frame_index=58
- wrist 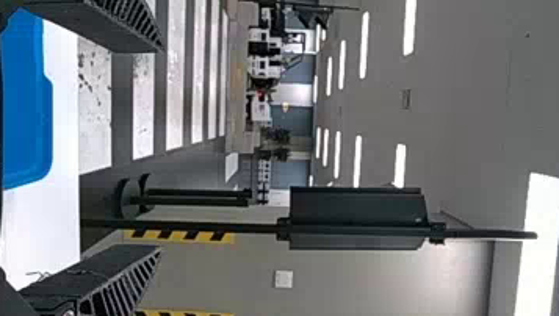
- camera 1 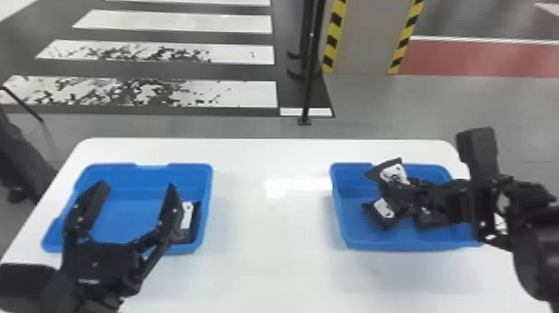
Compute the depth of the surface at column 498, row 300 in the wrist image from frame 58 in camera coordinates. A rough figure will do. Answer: 2.4 meters
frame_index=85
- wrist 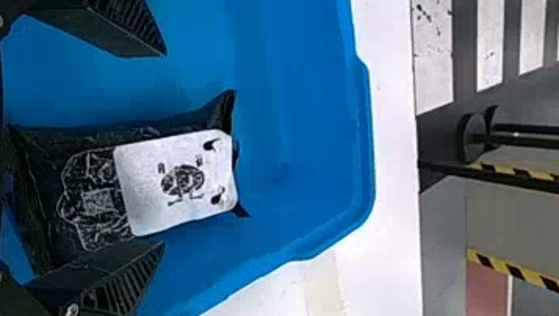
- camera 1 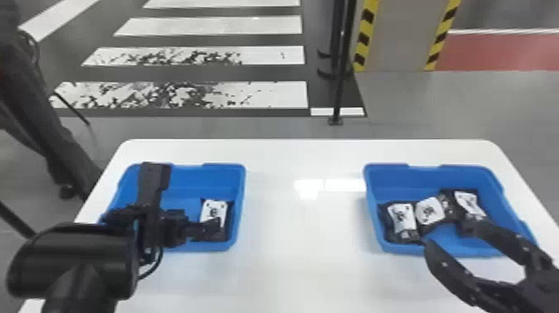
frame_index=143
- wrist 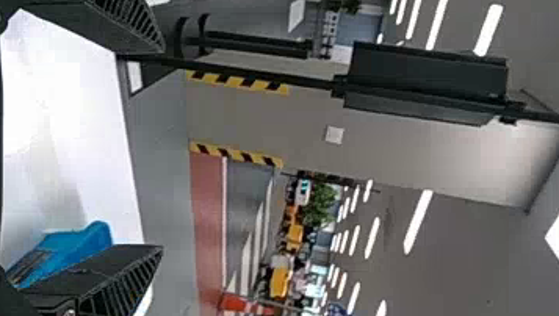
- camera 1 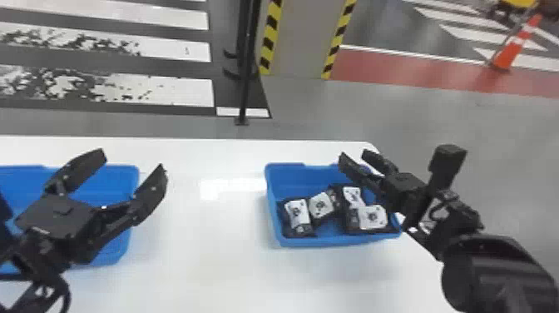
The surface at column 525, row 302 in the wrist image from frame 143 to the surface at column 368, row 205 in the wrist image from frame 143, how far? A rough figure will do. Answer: 5.0 meters
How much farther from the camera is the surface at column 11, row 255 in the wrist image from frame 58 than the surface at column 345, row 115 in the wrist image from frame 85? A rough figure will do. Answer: 0.2 meters
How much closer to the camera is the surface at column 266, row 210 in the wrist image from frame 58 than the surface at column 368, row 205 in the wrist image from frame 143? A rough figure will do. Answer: 4.3 meters
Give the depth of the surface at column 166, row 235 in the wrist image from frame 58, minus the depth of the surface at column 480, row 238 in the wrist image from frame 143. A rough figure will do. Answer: -0.7 meters
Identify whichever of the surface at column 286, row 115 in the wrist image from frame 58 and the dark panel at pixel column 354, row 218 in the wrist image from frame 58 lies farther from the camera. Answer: the surface at column 286, row 115 in the wrist image from frame 58
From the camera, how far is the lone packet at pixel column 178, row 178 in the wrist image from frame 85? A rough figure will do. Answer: 0.2 meters
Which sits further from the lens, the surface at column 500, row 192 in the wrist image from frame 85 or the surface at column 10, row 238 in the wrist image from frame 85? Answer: the surface at column 500, row 192 in the wrist image from frame 85
